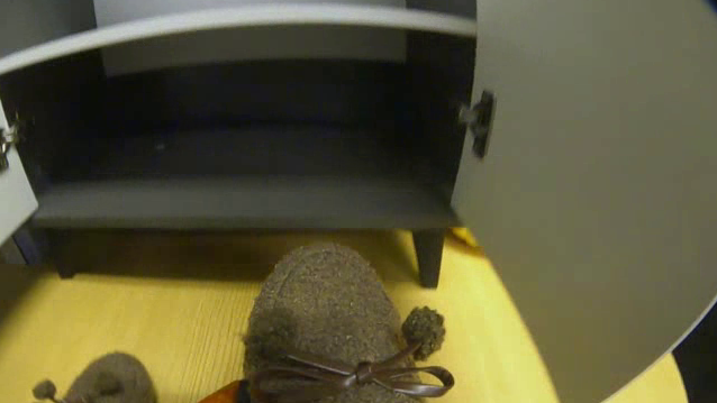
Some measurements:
A string stretched from the spot at pixel (241,133) to the spot at pixel (293,167) would measure 141 mm.
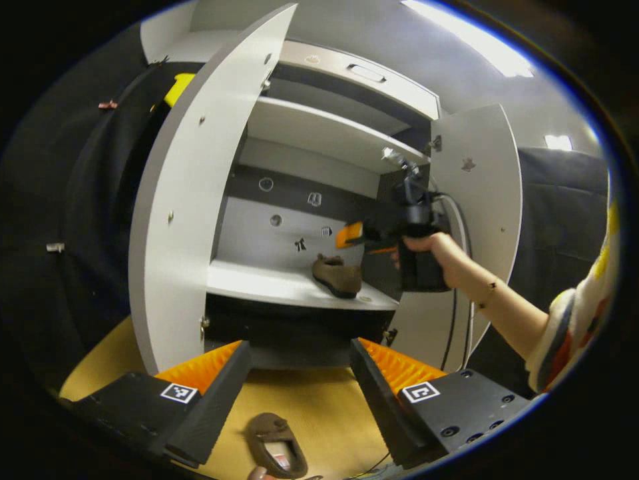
A string stretched from the spot at pixel (192,123) to the spot at pixel (458,292) would measure 493 mm.
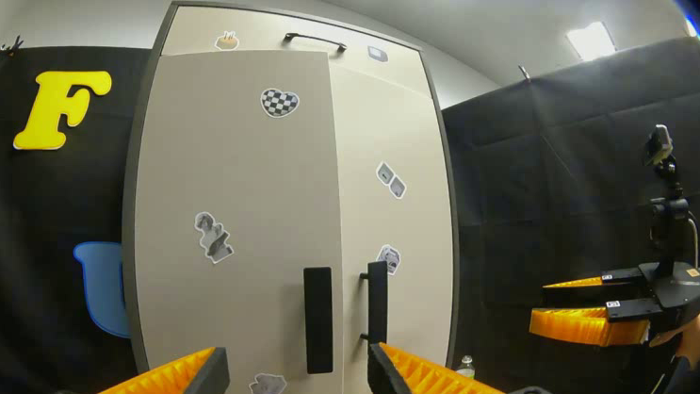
A string stretched from the spot at pixel (477,122) to the spot at pixel (253,151) would measure 1257 mm.
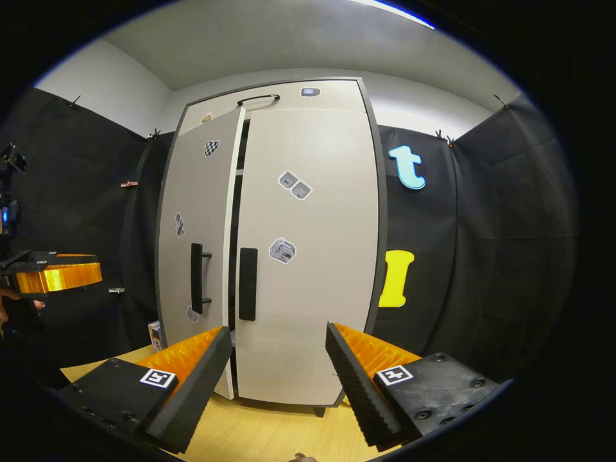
A string stretched from the spot at pixel (279,276) to the spot at pixel (111,231) would measure 1081 mm.
